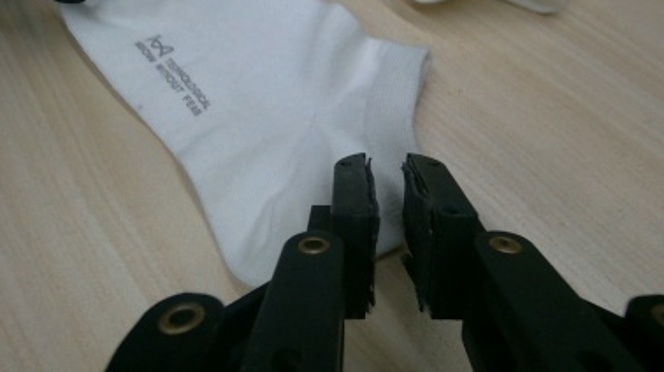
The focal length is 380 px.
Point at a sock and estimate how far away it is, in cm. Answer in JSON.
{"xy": [245, 109], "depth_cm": 12.2}
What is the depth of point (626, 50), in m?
0.142
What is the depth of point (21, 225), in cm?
12.2
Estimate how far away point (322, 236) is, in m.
0.073
